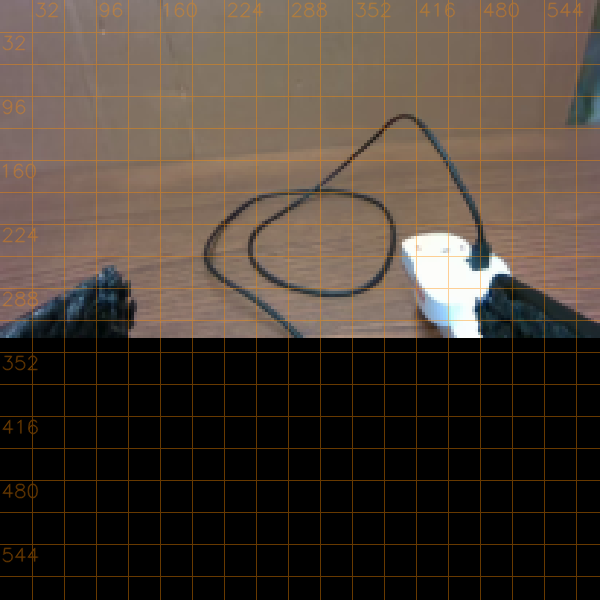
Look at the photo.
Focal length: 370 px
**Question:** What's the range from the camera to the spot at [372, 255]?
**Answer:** Around 14.9 inches

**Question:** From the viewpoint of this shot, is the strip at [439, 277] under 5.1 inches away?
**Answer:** No

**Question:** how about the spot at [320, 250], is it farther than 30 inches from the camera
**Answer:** No

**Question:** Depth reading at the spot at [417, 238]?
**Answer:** Around 14.0 inches

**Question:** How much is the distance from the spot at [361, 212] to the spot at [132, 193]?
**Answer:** Around 13.4 inches

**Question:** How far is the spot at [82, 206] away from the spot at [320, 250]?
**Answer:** Around 14.3 inches

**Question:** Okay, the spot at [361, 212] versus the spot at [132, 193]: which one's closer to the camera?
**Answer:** The spot at [361, 212]

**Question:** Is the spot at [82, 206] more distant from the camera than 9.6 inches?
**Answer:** Yes

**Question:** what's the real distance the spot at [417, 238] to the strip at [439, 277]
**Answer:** Around 3.4 inches

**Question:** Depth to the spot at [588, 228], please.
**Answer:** Around 15.0 inches

